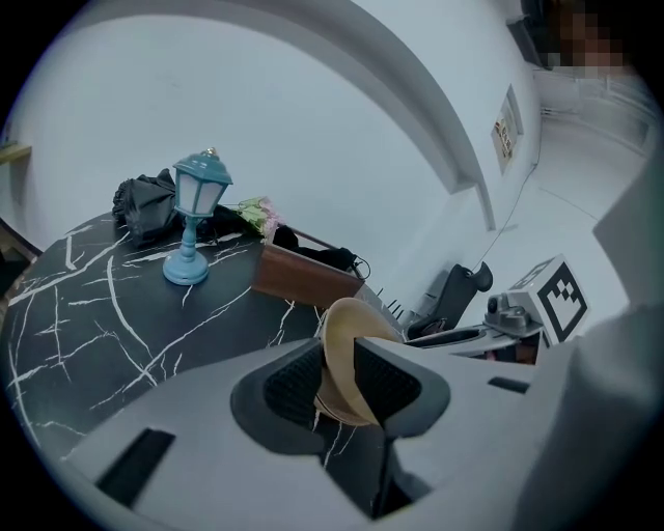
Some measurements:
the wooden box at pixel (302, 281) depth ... 27.2 cm
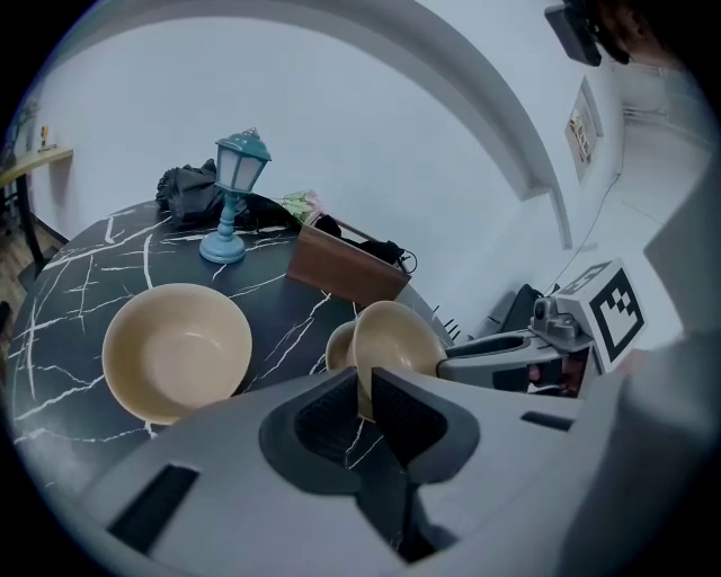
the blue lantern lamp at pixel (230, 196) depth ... 18.2 cm
